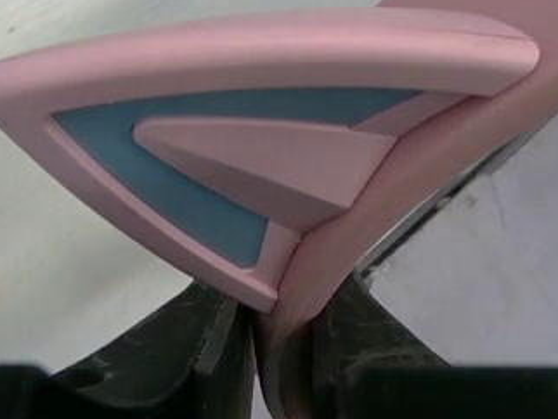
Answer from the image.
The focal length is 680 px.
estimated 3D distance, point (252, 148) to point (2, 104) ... 28 mm
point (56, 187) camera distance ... 352 mm
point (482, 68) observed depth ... 73 mm
